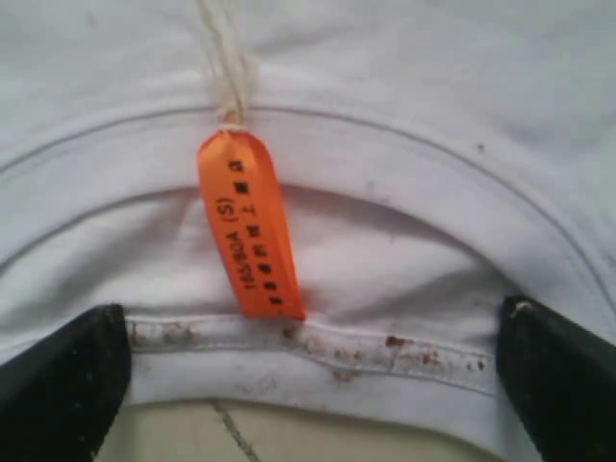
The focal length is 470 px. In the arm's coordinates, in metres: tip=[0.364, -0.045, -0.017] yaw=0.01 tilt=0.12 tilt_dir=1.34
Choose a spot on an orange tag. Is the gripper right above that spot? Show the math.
Orange tag: at (241, 190)
Where the gripper would land: (312, 330)
Error right in the image ≈ -0.016 m
Error up in the image ≈ 0.040 m
Image right, in the arm's axes = (cos(yaw), sin(yaw)) = (cos(0.01), sin(0.01)) = (1.000, 0.010)
Image up, in the arm's axes = (-sin(yaw), cos(yaw)) = (-0.010, 1.000)
Move = error right × image right + error up × image up = -0.016 × (1.000, 0.010) + 0.040 × (-0.010, 1.000) = (-0.016, 0.040) m
New position = tip + move = (0.364, -0.045) + (-0.016, 0.040) = (0.348, -0.005) m
Distance to move = √((-0.016)² + 0.040²) = 0.043 m
Lined up (within 0.02 m)? 0.043 ≥ 0.02, so no
